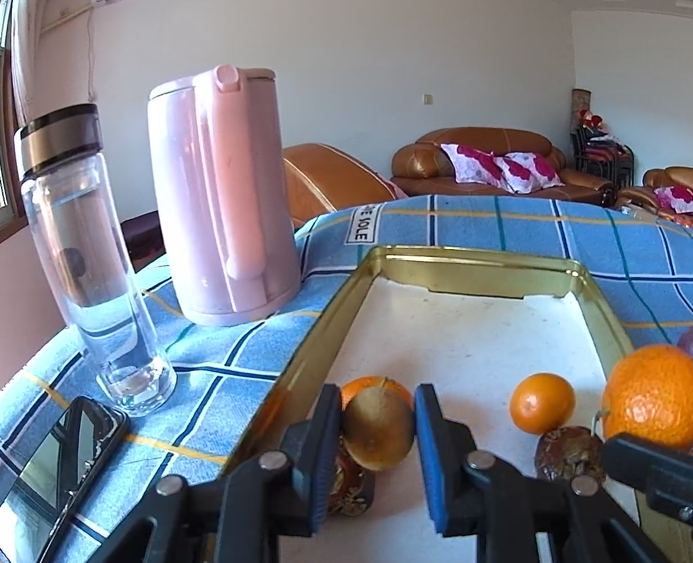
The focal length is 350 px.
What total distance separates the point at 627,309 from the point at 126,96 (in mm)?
2459

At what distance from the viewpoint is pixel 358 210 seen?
40.8cm

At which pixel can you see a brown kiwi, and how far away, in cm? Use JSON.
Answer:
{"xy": [378, 433], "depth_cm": 10.1}

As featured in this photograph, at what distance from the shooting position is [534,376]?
16.1cm

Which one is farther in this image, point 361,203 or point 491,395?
point 361,203

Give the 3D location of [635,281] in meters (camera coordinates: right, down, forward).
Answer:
(0.318, -0.007, 0.284)

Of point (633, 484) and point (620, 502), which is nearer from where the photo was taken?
point (633, 484)

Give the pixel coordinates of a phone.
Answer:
[55, 487]

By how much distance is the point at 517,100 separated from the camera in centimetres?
284.9

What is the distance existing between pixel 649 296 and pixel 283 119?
230.8cm

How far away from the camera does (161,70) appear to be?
1.646m

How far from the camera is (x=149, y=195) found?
1.928 meters

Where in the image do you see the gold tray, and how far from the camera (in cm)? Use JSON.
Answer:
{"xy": [478, 261], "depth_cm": 28.9}

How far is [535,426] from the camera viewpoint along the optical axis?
147mm

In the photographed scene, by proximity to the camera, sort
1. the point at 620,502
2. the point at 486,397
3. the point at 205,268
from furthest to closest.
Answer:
1. the point at 205,268
2. the point at 486,397
3. the point at 620,502

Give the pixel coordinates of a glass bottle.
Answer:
(88,261)

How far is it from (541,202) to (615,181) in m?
3.646

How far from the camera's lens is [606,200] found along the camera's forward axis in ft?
8.384

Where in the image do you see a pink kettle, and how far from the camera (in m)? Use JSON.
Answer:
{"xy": [221, 193], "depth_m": 0.212}

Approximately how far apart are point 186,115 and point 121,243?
0.357 feet

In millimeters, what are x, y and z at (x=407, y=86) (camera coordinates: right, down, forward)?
(445, -1559, 2394)

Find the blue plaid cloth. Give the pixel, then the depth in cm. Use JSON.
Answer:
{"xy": [670, 261], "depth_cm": 27.7}

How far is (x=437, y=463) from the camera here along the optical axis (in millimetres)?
72
